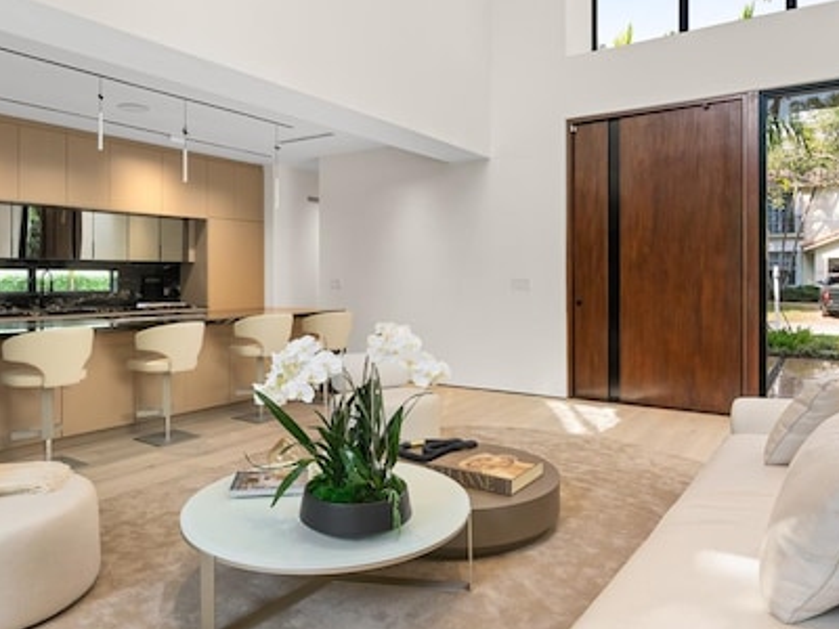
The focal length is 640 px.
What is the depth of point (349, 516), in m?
1.94
